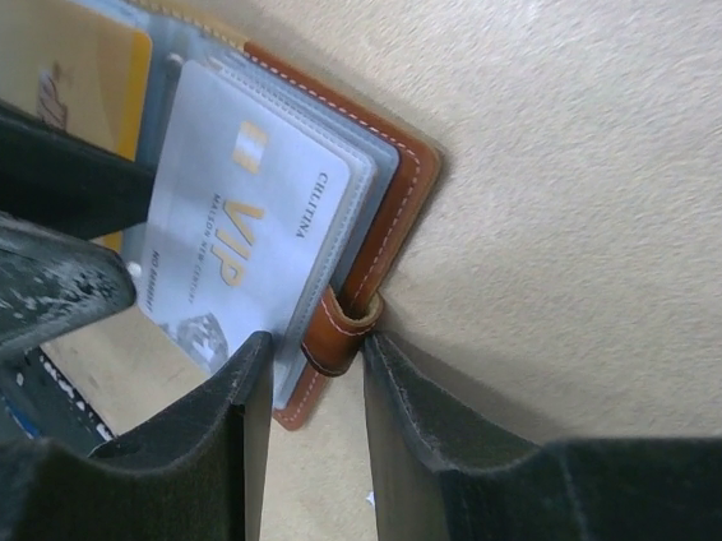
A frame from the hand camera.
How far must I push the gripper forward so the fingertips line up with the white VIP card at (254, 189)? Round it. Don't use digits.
Two centimetres.
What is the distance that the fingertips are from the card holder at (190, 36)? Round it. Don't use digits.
Nine centimetres.
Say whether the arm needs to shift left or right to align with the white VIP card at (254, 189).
Left.
